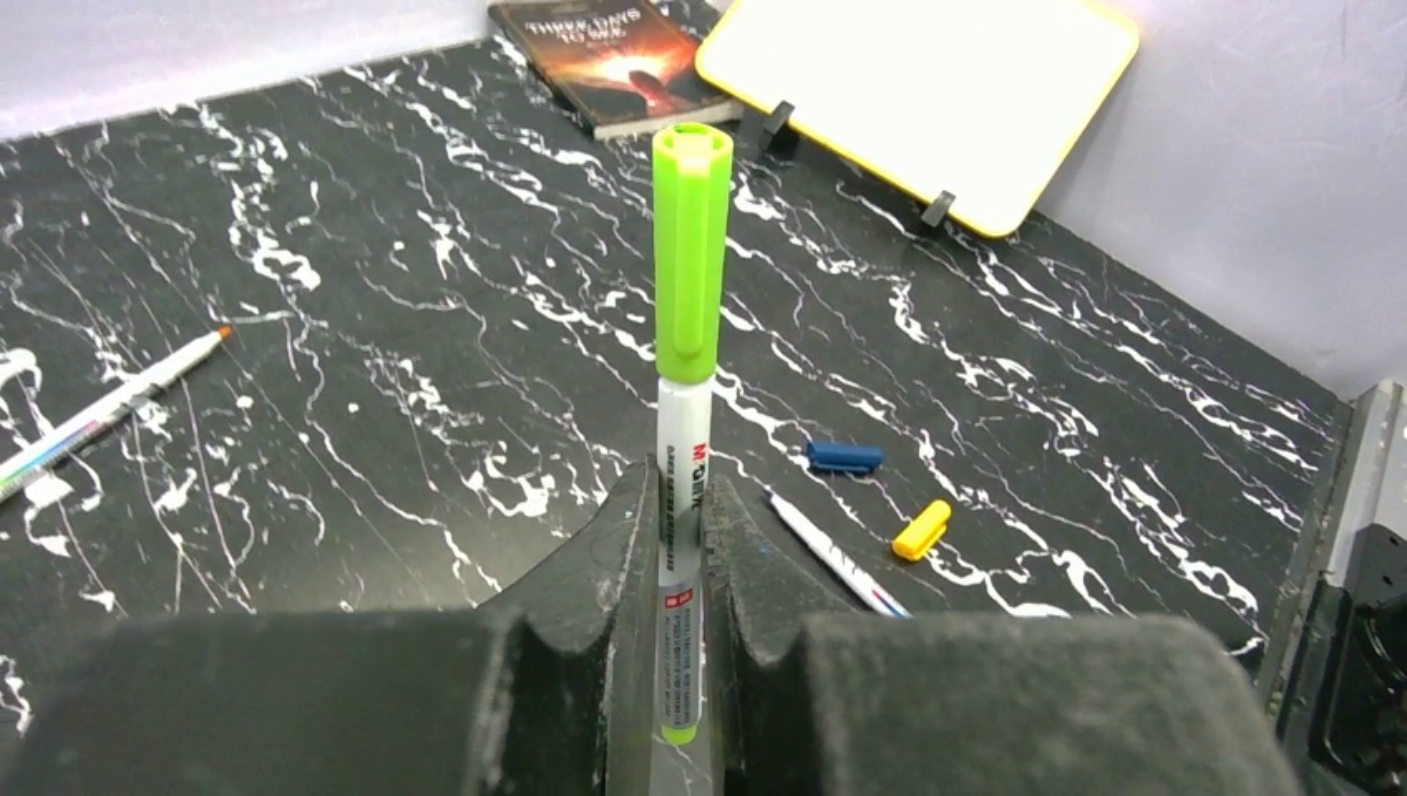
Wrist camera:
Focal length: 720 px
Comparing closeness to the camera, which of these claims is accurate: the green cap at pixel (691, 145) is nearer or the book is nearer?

The green cap is nearer.

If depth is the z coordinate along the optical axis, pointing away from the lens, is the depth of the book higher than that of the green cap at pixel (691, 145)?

Yes.

